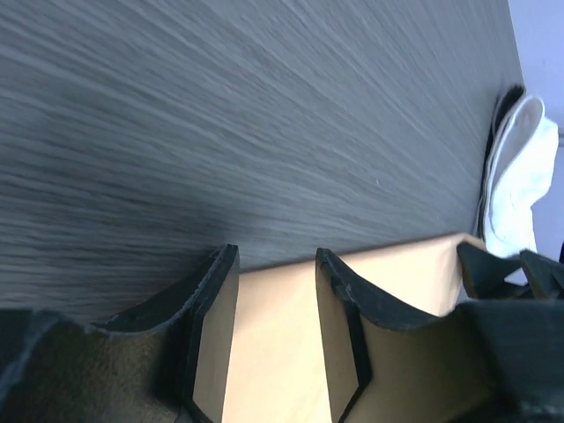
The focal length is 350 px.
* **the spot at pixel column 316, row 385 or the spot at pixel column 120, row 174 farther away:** The spot at pixel column 316, row 385.
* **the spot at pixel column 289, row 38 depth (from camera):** 15.5 centimetres.
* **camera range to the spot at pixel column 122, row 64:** 10.6 centimetres.
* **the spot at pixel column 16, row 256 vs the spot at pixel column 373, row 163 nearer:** The spot at pixel column 16, row 256.
